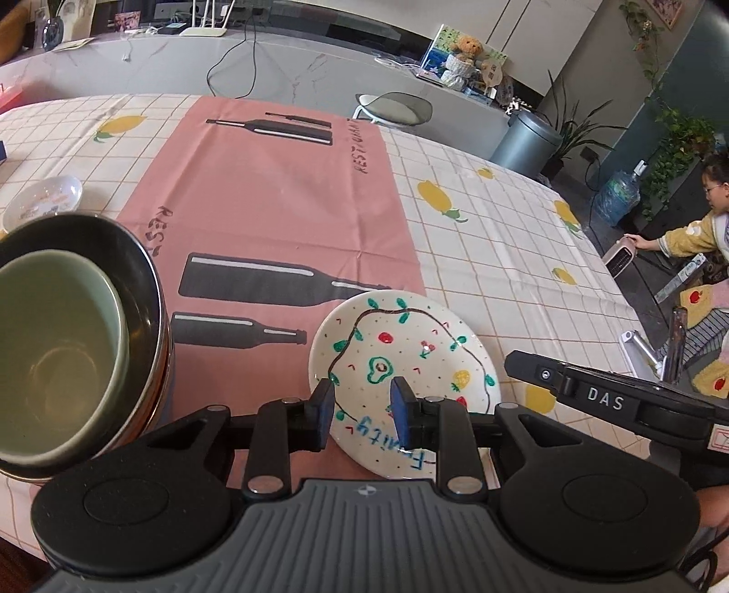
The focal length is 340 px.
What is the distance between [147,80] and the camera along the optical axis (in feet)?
3.230

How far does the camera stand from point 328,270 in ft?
0.905

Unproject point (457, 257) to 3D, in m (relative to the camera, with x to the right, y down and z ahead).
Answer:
(0.096, -0.049, 0.346)

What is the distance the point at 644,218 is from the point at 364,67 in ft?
7.460

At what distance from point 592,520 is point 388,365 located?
0.186 metres

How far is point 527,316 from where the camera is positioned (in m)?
0.331

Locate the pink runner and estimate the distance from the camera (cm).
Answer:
(273, 200), 30.3 cm

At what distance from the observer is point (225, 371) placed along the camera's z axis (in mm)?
199

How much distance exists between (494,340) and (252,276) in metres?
0.214

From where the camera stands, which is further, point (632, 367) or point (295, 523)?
point (632, 367)

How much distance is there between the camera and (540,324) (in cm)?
33.2

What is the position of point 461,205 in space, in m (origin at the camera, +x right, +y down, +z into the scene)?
(0.124, -0.128, 0.416)

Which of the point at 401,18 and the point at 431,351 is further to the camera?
the point at 401,18

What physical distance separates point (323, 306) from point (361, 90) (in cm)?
131.3

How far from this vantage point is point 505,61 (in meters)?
1.273

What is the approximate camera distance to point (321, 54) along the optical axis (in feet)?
3.501

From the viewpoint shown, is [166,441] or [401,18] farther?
[401,18]

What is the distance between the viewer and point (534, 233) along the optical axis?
0.452m
